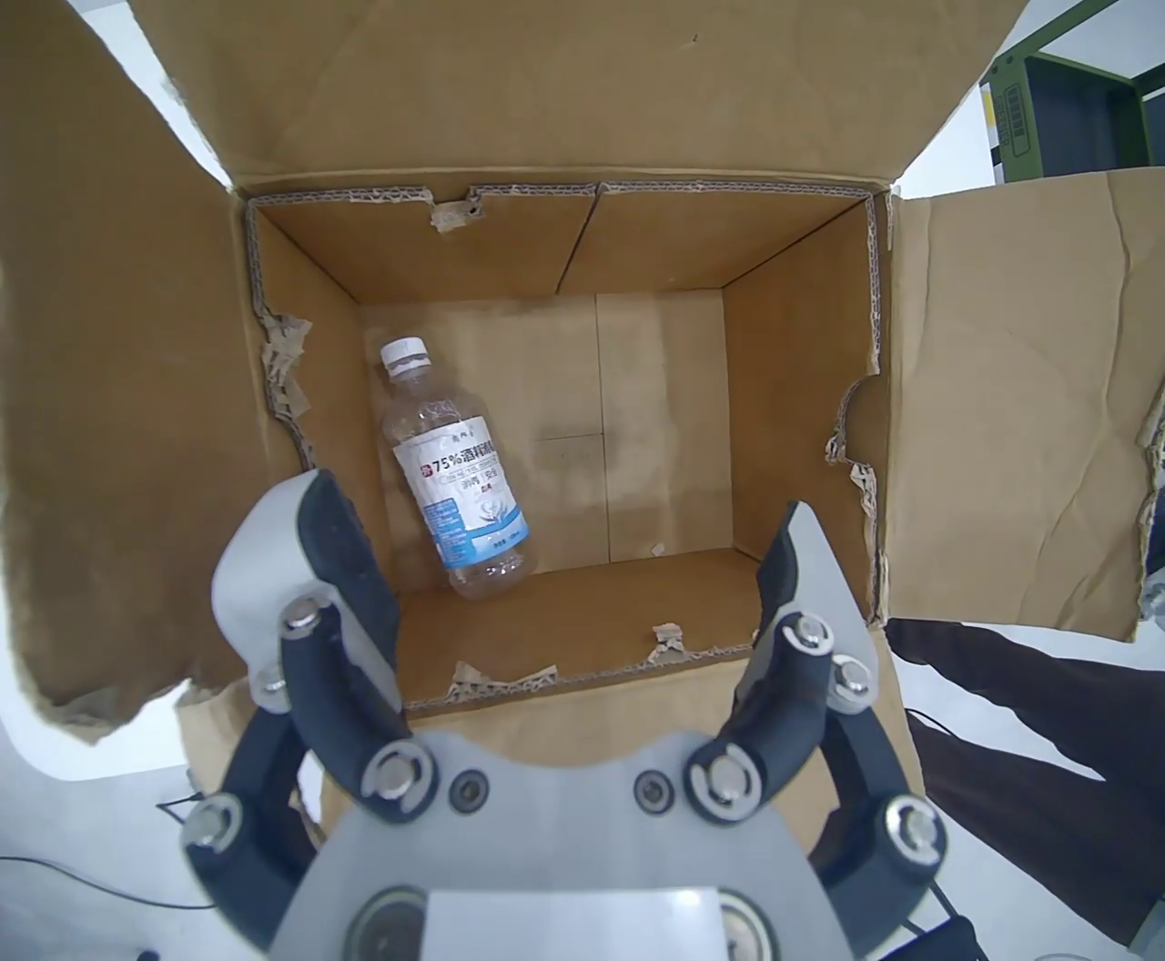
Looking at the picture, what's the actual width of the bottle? About 2.4 in.
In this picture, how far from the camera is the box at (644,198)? About 8.2 in.
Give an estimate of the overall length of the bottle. About 7.1 in.
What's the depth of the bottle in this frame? About 10.8 in.
